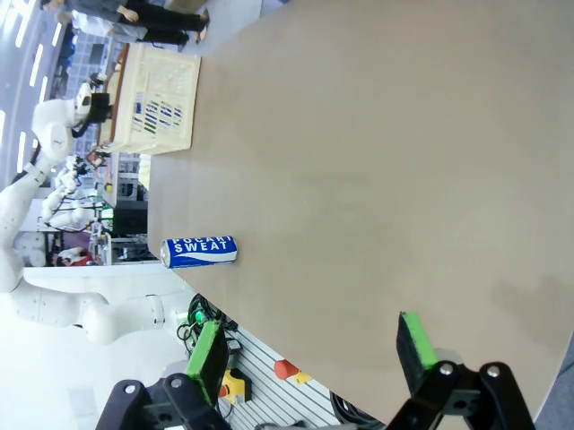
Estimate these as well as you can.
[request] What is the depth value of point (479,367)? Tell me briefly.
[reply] Judging by eye, point (479,367) is 8.8 in from the camera.
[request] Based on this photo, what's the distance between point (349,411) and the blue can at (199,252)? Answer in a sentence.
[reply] Between point (349,411) and the blue can at (199,252), the distance is 13.6 in.
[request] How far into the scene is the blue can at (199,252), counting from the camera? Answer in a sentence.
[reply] Judging by eye, the blue can at (199,252) is 19.9 in from the camera.
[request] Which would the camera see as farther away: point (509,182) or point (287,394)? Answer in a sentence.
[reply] When point (509,182) and point (287,394) are compared by camera distance, the farther is point (287,394).
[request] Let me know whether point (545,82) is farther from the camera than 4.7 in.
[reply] Yes.
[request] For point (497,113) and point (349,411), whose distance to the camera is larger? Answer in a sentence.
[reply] Seen from the camera, of point (497,113) and point (349,411) the further one is point (349,411).
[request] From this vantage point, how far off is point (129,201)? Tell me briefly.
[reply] Point (129,201) is at a depth of 99.3 in.
